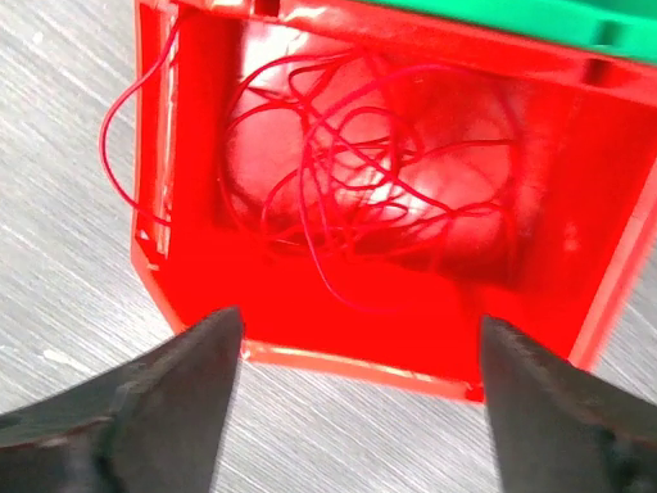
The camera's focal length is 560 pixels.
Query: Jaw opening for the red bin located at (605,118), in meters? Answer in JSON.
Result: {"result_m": 0.118}
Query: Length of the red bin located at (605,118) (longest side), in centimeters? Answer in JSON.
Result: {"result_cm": 17.6}
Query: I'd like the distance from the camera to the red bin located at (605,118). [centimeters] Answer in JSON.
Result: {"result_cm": 19.9}
